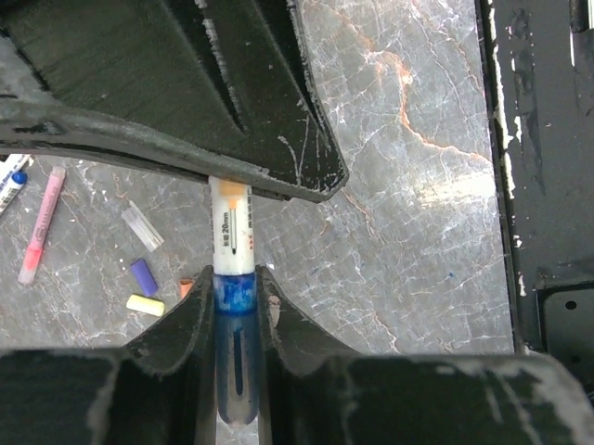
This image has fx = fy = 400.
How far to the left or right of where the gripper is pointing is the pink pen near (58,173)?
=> 6 inches left
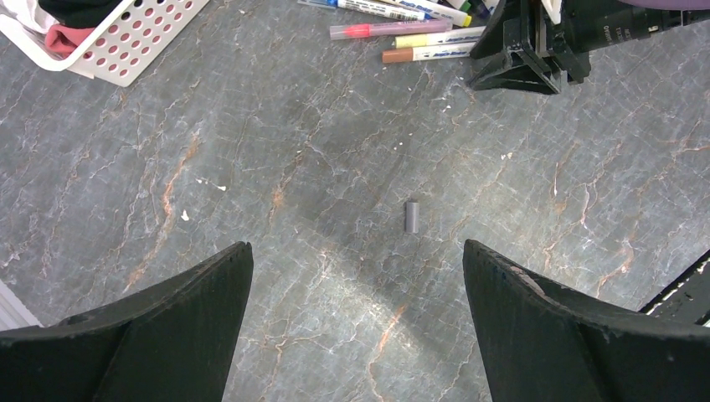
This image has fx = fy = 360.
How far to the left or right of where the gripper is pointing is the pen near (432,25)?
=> 3 inches right
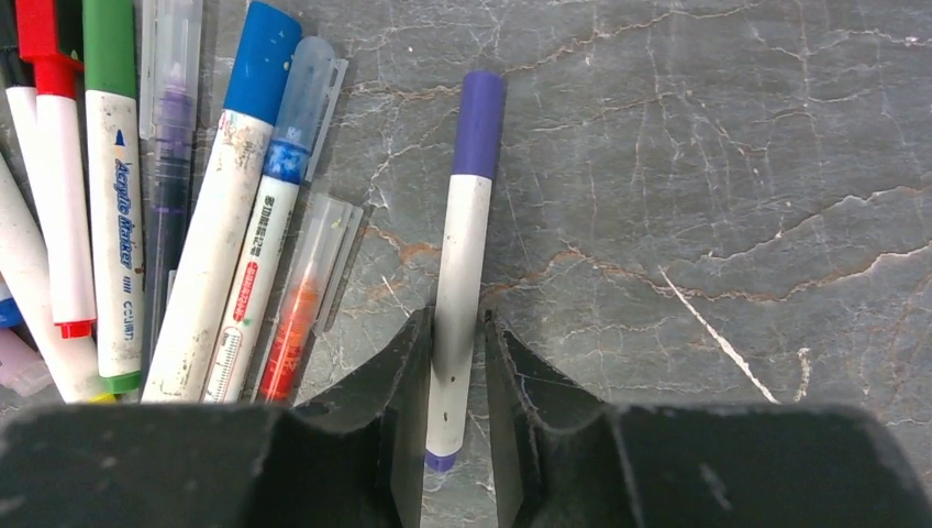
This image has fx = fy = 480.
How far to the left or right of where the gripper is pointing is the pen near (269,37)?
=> 2 inches left
